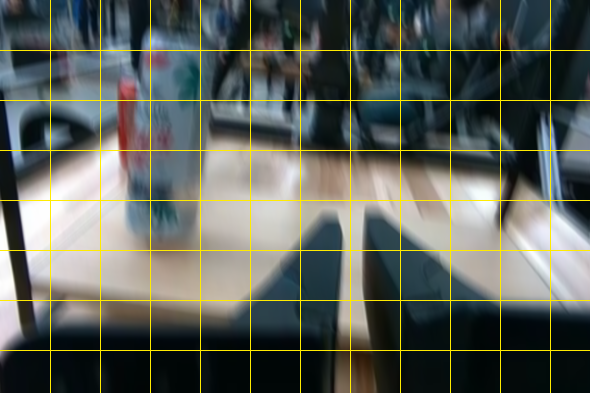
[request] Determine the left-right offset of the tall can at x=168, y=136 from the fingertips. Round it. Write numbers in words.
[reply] eleven centimetres left
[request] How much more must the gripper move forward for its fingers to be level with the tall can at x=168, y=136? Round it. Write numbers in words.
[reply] nineteen centimetres
